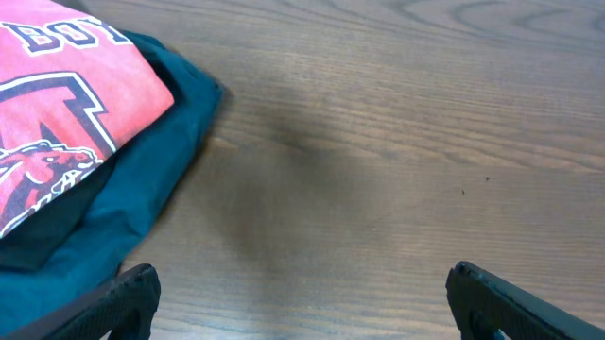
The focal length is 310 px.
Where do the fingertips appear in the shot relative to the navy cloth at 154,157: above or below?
below
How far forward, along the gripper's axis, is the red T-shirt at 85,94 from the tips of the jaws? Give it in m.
0.126
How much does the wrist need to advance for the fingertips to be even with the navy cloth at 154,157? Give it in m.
0.167
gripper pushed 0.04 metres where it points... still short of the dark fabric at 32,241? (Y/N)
Y
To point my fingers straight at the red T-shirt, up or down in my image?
up
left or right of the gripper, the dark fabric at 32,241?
left
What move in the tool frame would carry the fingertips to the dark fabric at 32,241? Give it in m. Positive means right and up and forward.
[-0.188, -0.065, 0.096]
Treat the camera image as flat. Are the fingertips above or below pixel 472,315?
above
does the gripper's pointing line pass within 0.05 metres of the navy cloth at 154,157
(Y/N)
N
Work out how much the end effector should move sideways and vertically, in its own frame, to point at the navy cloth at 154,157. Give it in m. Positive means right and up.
[-0.127, -0.032]
